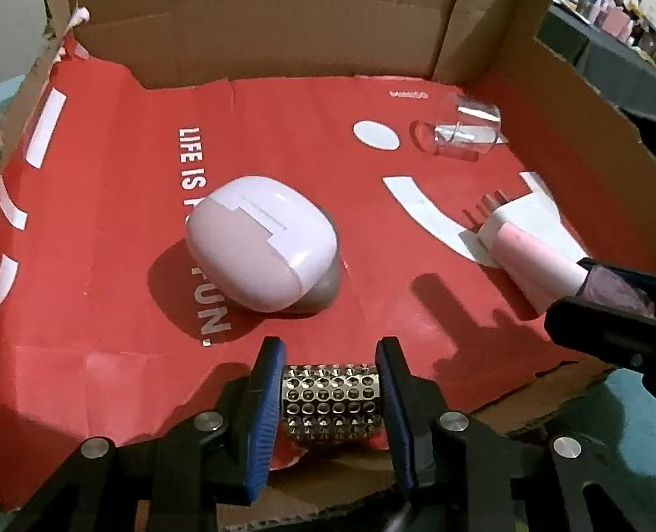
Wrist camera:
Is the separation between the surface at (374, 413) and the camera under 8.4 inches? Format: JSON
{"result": true}
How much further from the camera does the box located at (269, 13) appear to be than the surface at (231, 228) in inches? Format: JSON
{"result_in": 3.6}
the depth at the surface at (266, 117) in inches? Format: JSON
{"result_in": 9.0}
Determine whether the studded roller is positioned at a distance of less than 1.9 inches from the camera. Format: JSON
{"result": false}
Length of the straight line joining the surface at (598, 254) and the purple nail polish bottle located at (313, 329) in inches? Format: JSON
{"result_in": null}
